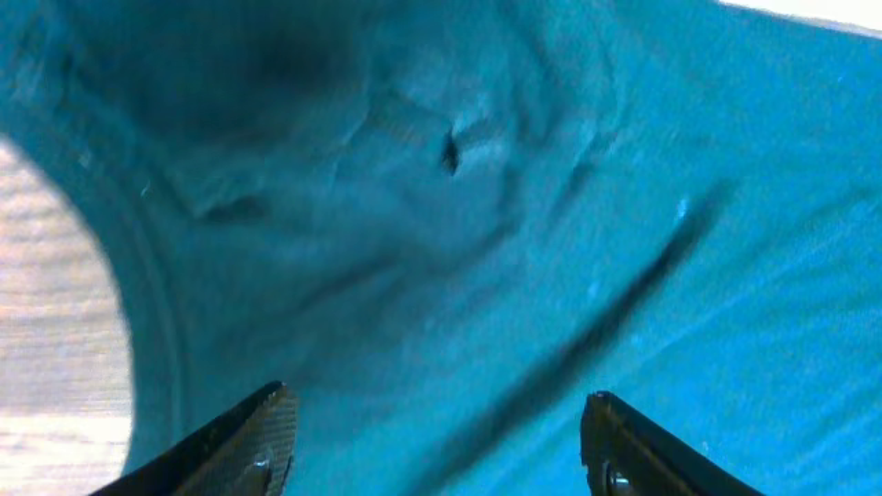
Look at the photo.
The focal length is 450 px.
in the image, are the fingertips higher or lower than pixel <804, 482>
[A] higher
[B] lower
A
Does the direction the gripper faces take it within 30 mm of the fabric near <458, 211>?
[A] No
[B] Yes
B
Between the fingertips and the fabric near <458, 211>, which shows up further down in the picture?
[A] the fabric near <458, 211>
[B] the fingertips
B
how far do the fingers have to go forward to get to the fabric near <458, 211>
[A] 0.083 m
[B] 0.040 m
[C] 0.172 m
A
